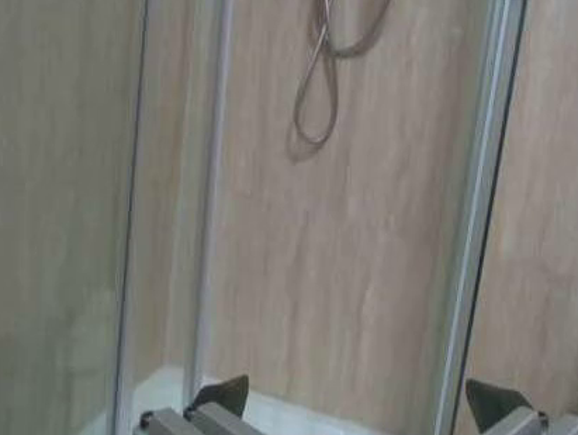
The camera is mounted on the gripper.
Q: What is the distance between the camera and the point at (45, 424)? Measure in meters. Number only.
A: 1.00
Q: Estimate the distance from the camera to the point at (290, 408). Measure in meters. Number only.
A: 1.38
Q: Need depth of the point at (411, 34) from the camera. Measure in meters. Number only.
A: 1.27
